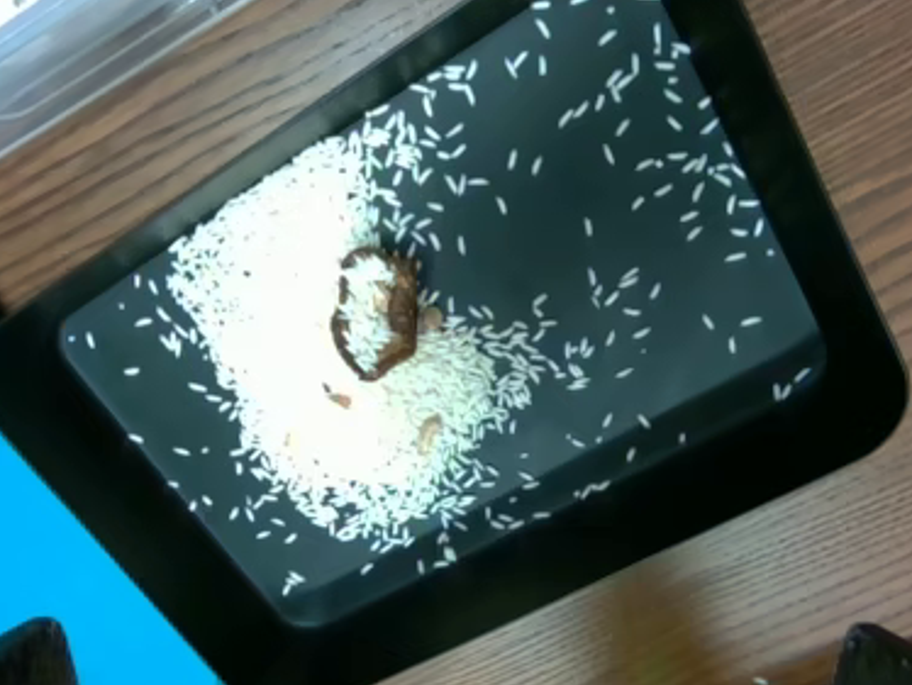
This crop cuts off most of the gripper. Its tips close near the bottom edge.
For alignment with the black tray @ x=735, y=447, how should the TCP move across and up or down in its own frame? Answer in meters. The gripper should go 0.106 m to the right and 0.076 m down.
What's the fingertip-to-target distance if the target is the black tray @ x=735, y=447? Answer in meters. About 0.228 m straight-line.
